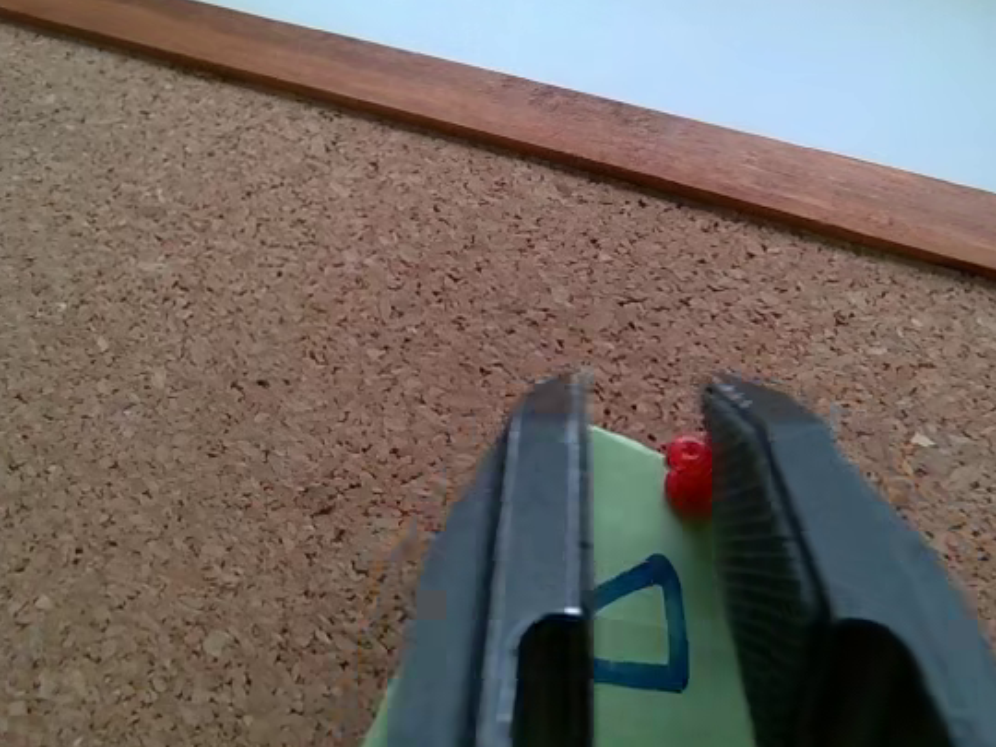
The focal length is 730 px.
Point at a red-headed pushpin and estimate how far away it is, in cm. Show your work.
Location: (687, 473)
Endpoints: (687, 436), (687, 517)
Size in pixels = 517 - 436 = 81 px
True size ≈ 1.1 cm
Depth = focal length * true size / size in pixels = 730 * 1.1 / 81 = 9.9 cm
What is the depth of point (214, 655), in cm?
9.5
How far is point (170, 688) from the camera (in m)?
0.093
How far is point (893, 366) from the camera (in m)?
0.114
